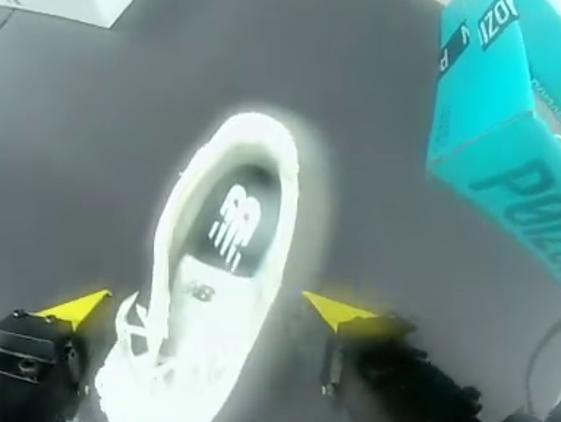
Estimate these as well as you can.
If I'm looking through this camera, how far away is the point at <472, 175>? (in mm) Roughly is fine. ~273 millimetres
Could you estimate how far the point at <56, 78> is from the camera? (in mm) Roughly is fine. ~251 millimetres
how far behind the point at <40, 254>, depth-wise, is the point at <324, 79>? (in mm) Roughly is fine. ~74 millimetres
How far into the scene is the point at <406, 305>, counting from the camera? (in mm) Roughly is fine. ~289 millimetres
How far is the point at <129, 280> from where the picture was taken? (in mm) Roughly is fine. ~245 millimetres
Where along the depth axis is the point at <344, 246>, counting from the camera? (in mm) Roughly is fine. ~283 millimetres
Between the point at <406, 305> and the point at <472, 175>, how far is it? (in mm) Roughly is fine. ~145 millimetres
How far is the point at <344, 246> away from the point at <324, 79>? (in mm) Roughly is fine. ~169 millimetres
